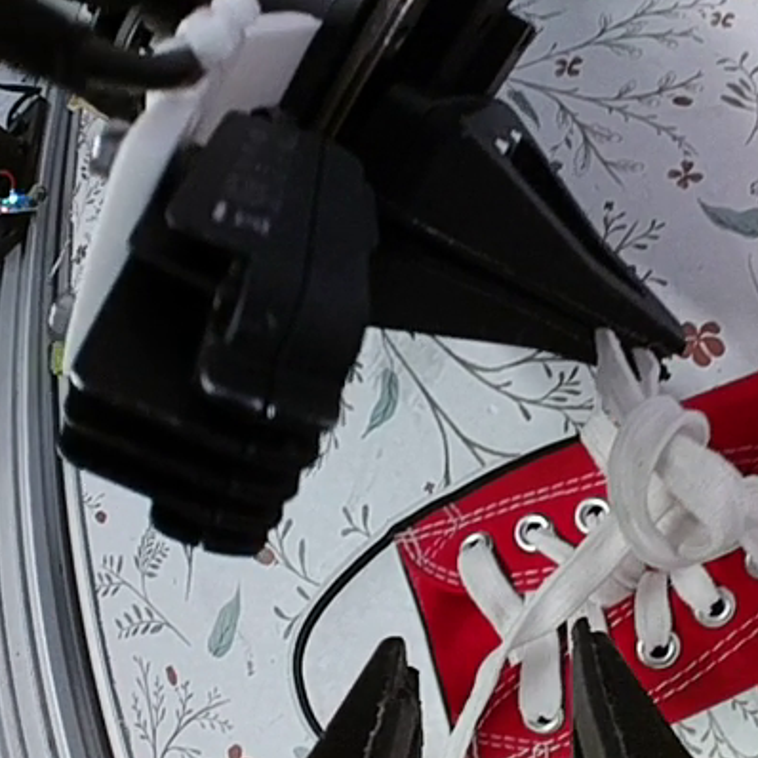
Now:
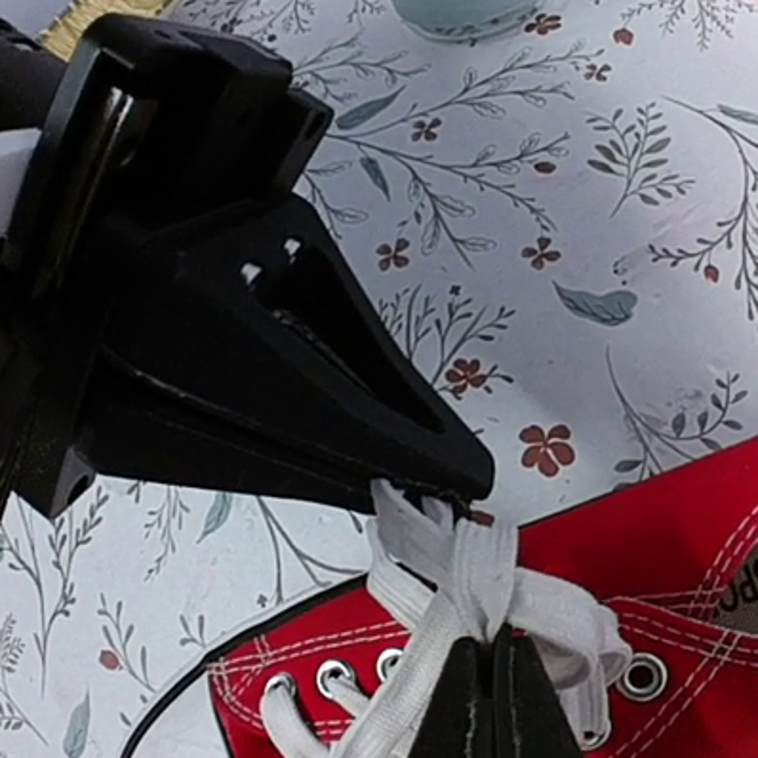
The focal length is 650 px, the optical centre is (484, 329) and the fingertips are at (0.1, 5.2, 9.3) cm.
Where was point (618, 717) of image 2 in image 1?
out of view
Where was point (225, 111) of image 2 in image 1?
[481, 11]
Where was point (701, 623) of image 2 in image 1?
out of view
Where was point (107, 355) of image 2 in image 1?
[387, 206]
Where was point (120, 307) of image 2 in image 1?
[395, 167]
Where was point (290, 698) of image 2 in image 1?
[489, 552]
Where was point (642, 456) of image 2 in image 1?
out of view
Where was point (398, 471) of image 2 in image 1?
[619, 321]
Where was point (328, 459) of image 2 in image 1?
[563, 308]
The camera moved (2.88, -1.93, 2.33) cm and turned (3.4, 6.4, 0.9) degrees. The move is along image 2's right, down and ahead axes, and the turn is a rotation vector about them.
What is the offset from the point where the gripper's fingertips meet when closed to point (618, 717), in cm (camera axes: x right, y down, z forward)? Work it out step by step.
Match in image 1: out of view, so can't triangulate
Depth ≈ 10.4 cm
Right of the camera ≈ 2.5 cm
Down from the camera ≈ 7.2 cm
From the fingertips = (right, down, depth) - fingertips = (2.5, 7.2, 10.4) - (0.1, 5.2, 9.3) = (2.4, 2.0, 1.1) cm
Between the fingers? no
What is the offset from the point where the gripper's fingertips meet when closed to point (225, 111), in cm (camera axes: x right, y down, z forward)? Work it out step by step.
Match in image 1: (481, 11)
Lens distortion: too large to triangulate
Depth ≈ 10.4 cm
Right of the camera ≈ -4.6 cm
Down from the camera ≈ -3.8 cm
From the fingertips = (right, down, depth) - fingertips = (-4.6, -3.8, 10.4) - (0.1, 5.2, 9.3) = (-4.7, -9.0, 1.1) cm
Between the fingers? no
